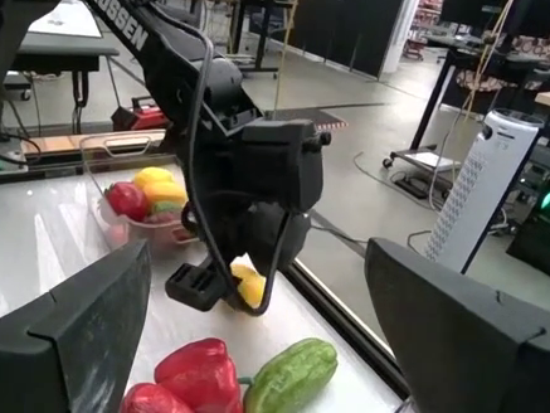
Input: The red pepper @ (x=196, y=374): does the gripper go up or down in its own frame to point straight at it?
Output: down
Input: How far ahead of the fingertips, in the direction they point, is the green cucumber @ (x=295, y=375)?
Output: 20.8 cm
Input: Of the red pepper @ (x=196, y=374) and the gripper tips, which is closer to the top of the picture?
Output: the gripper tips
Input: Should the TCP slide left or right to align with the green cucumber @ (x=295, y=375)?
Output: right
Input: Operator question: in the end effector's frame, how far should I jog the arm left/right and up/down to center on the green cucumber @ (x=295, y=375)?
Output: 6.1 cm to the right and 25.1 cm down
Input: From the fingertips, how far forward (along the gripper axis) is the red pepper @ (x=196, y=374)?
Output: 18.7 cm
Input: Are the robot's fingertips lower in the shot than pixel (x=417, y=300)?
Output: no
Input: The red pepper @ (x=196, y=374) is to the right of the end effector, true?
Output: no
